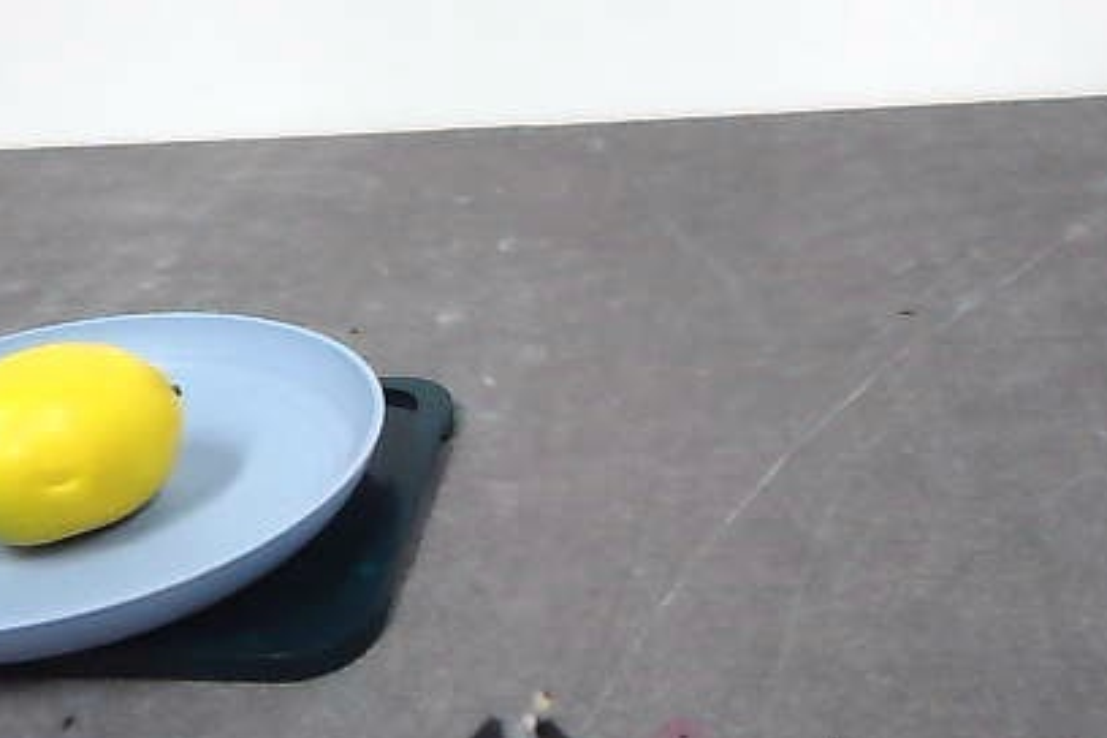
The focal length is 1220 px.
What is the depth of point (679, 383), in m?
0.453
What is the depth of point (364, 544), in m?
0.368
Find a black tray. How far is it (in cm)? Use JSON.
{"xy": [313, 614], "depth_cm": 34.2}
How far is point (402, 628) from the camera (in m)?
0.345
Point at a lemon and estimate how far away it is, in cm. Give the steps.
Position in the image: (47, 443)
Endpoints: (43, 345), (43, 544)
Size in the image = 544 - 345 = 199 px
Real size ≈ 5.8 cm
Distance = focal length * real size / size in the image = 1220 * 5.8 / 199 = 35.6 cm
